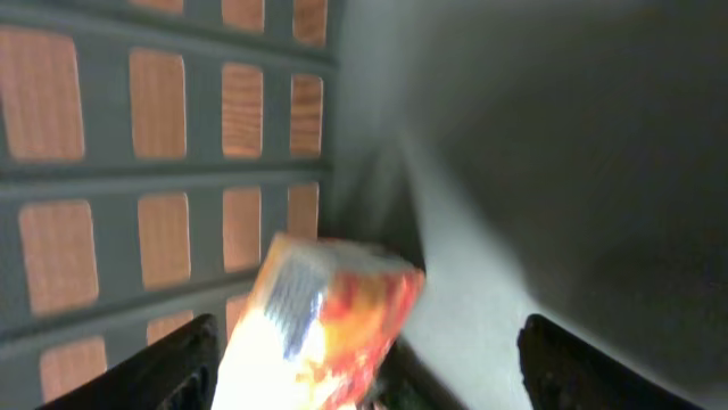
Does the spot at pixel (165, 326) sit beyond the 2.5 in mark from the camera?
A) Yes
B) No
A
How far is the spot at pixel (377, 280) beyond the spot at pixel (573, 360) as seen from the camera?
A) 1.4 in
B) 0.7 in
A
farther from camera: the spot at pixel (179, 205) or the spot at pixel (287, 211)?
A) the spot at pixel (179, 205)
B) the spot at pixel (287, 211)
B
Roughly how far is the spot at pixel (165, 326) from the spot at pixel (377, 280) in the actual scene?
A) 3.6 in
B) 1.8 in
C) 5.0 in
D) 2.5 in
D
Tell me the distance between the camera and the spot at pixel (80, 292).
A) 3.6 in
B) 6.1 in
A
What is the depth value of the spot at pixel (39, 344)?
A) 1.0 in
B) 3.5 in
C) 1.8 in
B
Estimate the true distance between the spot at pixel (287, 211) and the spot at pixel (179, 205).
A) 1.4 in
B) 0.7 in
A
